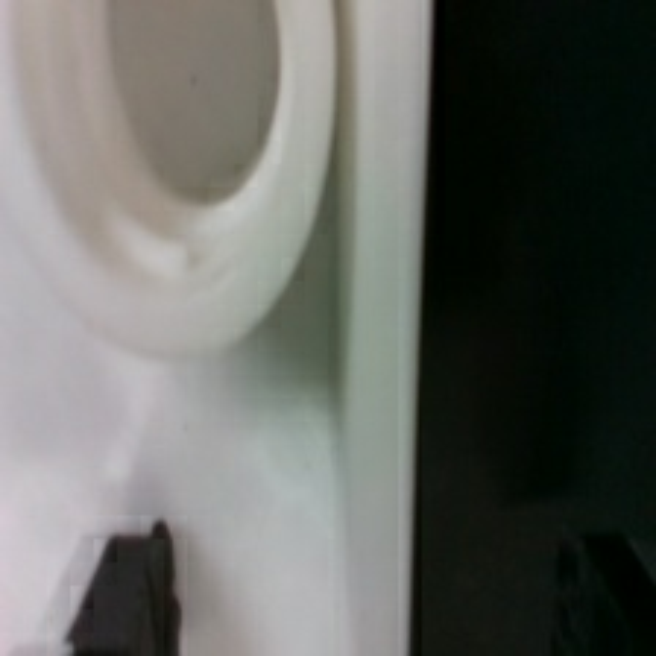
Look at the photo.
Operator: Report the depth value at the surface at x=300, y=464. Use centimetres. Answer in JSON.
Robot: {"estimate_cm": 8.6}
